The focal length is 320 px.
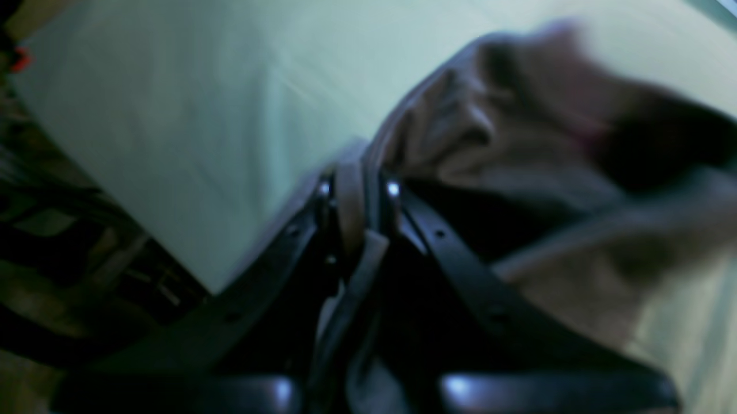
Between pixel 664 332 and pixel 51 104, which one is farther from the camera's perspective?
pixel 51 104

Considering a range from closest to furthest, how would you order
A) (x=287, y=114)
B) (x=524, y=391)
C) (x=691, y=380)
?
(x=524, y=391)
(x=691, y=380)
(x=287, y=114)

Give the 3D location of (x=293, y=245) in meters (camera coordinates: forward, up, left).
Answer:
(0.081, -0.010, 0.019)

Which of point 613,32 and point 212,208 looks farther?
point 613,32

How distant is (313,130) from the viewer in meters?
0.31

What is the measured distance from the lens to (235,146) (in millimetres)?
310

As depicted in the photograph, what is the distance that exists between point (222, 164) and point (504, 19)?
353 mm

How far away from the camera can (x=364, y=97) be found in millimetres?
328

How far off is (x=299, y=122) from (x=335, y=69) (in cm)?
7.7

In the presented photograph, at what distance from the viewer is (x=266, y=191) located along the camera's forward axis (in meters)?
0.29

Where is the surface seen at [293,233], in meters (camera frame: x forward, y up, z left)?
(0.086, -0.007, 0.021)

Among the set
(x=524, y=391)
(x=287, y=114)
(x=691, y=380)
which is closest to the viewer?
(x=524, y=391)

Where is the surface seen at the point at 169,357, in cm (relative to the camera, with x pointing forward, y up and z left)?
(4.9, -2.4, 3.1)

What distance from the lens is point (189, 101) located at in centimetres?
33.1

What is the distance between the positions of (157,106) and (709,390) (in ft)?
1.74

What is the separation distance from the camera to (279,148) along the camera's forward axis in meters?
0.31

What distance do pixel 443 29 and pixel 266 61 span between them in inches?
8.06

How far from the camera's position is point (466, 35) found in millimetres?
357

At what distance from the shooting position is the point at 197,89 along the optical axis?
13.25 inches

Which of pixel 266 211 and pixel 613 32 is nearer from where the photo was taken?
pixel 266 211

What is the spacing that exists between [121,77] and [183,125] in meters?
0.10

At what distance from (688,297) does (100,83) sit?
58.1cm

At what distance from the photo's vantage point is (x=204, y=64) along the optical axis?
0.35m
